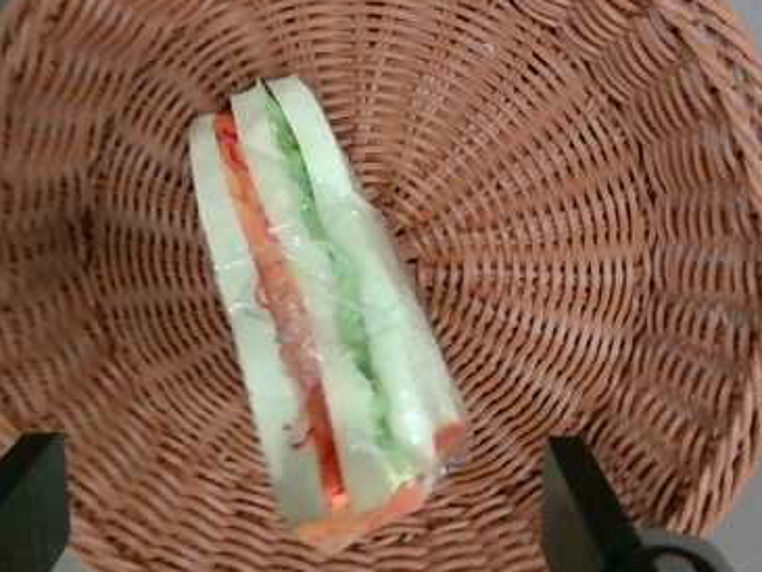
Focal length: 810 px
[INFO] the sandwich at (318, 314) separation from fingertips: 6.3 cm
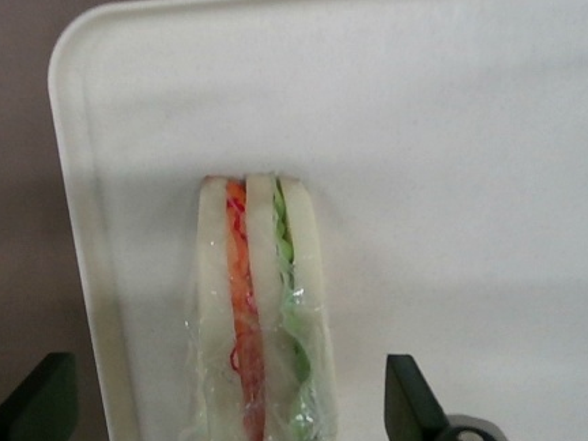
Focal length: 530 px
[INFO] the cream-beige tray at (489, 131) separation from fingertips: 14.5 cm
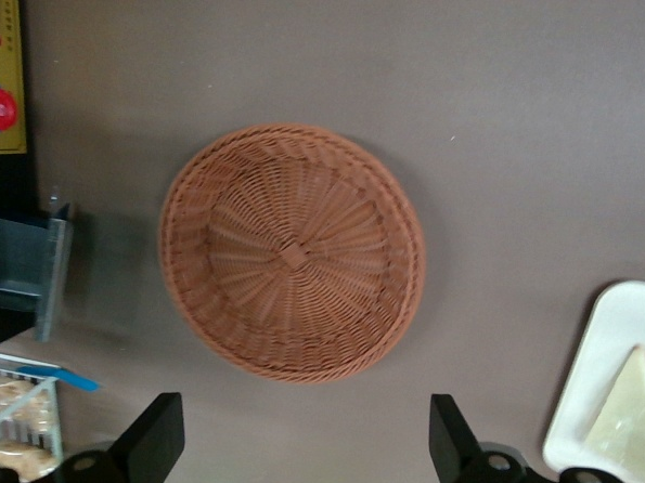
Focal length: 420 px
[INFO] the reddish-brown basket at (293, 252) separation from fingertips: 33.7 cm
